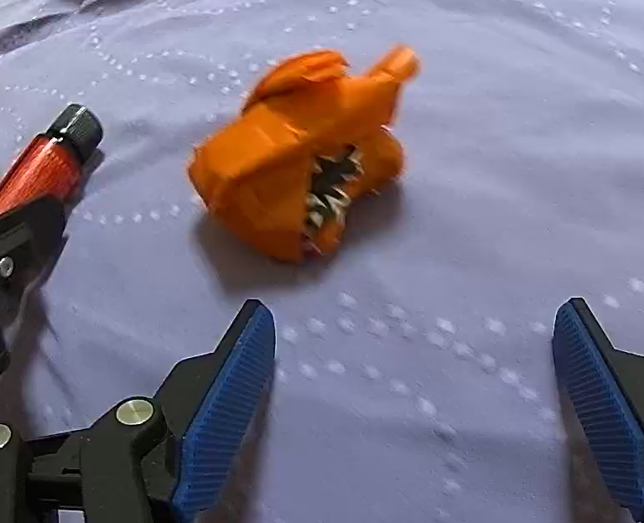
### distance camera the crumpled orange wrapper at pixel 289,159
Depth: 4.9 inches.

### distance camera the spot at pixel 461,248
Depth: 5.2 inches.

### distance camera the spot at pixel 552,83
Depth: 6.1 inches.

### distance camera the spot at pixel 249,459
Depth: 4.6 inches.

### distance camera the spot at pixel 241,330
Depth: 4.4 inches.

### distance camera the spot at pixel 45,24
Depth: 10.0 inches.

